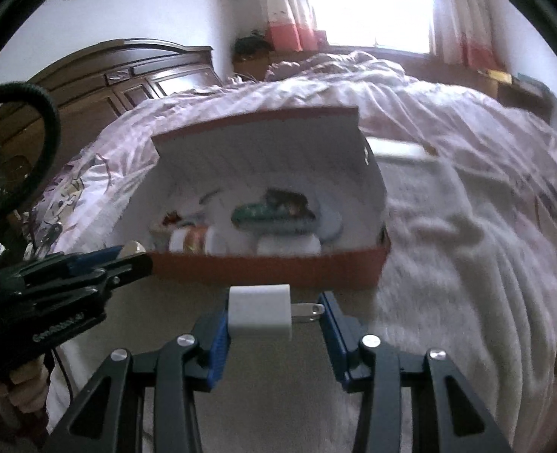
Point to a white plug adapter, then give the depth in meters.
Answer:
(259, 310), 0.097 meters

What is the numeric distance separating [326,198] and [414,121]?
12.06 inches

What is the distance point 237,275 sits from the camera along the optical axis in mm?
186

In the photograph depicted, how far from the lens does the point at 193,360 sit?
66 mm

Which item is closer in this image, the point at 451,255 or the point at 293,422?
the point at 293,422

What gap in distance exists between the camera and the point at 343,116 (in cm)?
22.7

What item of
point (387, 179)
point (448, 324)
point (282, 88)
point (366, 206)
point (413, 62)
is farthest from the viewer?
point (413, 62)

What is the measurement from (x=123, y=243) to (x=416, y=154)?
42.9cm

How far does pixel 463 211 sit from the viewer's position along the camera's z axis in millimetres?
189

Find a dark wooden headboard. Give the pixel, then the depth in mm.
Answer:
(108, 77), 777 mm

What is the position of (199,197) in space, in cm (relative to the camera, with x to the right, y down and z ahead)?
(-10.7, -4.0, 29.9)

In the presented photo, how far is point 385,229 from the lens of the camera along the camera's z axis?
150 mm

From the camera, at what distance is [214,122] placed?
256 mm

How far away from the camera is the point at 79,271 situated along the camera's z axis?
127mm

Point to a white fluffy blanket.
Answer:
[454,265]

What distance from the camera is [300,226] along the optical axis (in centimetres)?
19.9

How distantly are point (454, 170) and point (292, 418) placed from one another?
34.0cm

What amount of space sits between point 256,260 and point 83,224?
39.9 cm

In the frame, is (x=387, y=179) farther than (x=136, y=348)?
Yes

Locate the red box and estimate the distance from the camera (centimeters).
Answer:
(270,271), 17.4 centimeters

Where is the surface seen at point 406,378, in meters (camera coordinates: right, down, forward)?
(0.046, 0.053, 0.059)
